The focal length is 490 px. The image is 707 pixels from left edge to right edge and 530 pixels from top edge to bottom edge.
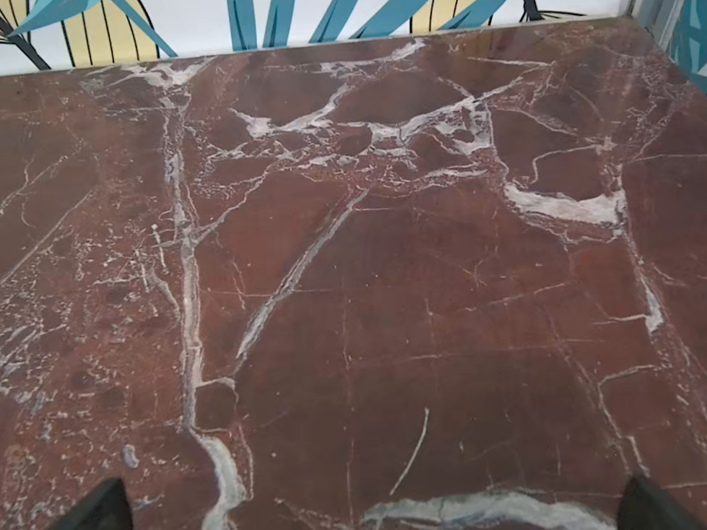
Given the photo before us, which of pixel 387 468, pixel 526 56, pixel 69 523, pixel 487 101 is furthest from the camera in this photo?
pixel 526 56

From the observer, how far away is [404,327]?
22.9cm

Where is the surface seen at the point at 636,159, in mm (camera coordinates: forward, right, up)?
(282, 170, 60)

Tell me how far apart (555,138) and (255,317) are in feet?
0.686

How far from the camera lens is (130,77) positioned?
374mm

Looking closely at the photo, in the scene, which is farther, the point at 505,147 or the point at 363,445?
the point at 505,147

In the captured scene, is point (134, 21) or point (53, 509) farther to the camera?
point (134, 21)

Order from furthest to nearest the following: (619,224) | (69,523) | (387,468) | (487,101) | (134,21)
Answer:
(134,21) > (487,101) > (619,224) > (387,468) > (69,523)

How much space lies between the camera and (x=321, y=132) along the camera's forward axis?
1.040 ft

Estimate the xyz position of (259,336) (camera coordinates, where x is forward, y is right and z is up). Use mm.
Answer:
(232, -43, -30)

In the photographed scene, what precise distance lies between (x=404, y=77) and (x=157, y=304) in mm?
224

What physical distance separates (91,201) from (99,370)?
11.3 centimetres

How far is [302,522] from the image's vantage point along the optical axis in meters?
0.185

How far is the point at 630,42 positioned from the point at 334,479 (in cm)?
36.5

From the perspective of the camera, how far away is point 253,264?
0.842ft

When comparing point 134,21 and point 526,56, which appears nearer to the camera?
point 526,56

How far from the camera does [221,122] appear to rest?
33.2 centimetres

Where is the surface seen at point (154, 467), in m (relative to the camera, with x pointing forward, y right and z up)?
(0.201, -0.078, -0.073)

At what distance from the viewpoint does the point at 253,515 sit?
0.616 ft

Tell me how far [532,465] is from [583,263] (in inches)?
3.94

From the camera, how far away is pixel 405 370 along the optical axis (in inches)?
8.51

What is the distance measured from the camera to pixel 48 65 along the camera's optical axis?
42.6 centimetres

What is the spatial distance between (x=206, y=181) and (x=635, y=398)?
0.809ft
